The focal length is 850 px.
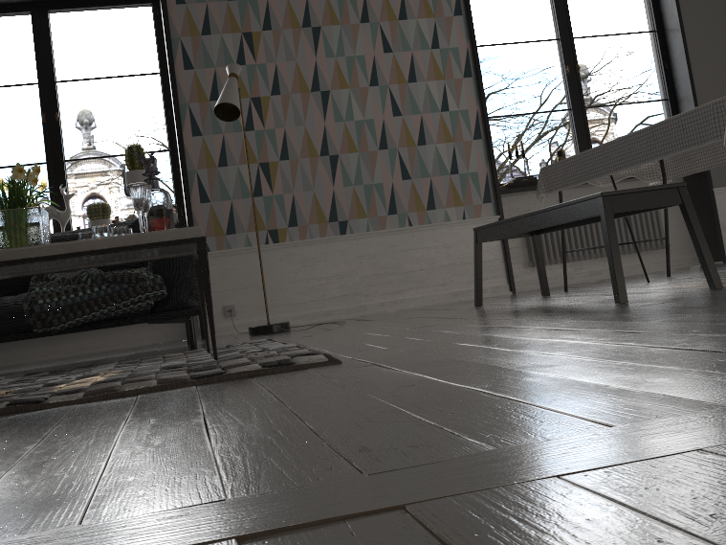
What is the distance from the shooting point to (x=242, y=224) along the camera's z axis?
19.8ft

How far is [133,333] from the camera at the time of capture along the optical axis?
611 cm

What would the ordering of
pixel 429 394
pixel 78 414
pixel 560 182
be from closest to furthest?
pixel 429 394, pixel 78 414, pixel 560 182

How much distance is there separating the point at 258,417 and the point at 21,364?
4.70 metres

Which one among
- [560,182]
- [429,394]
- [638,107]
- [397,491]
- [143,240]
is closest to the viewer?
[397,491]

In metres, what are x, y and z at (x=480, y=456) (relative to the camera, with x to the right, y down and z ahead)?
(0.13, 0.21, 0.99)

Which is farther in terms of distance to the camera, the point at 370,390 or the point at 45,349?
the point at 45,349

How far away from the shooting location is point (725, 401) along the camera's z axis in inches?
44.5

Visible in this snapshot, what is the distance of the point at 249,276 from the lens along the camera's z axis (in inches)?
237

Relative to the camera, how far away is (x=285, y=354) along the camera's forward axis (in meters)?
2.74

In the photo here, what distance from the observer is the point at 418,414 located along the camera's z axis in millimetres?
1360

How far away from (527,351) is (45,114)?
4881 mm

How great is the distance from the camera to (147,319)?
4.23m

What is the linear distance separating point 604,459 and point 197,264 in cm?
300

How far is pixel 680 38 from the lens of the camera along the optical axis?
270 inches

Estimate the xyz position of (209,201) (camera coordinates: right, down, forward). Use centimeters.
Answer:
(-109, -51, 599)

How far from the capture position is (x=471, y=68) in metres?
6.47

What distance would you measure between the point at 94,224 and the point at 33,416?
3.94 meters

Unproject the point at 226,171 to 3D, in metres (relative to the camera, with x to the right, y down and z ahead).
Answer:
(-0.99, -0.72, 6.03)

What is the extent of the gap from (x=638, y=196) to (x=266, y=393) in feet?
7.14

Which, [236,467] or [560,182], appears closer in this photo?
[236,467]

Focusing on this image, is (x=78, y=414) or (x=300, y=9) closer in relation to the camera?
(x=78, y=414)

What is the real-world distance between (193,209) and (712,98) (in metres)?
4.26
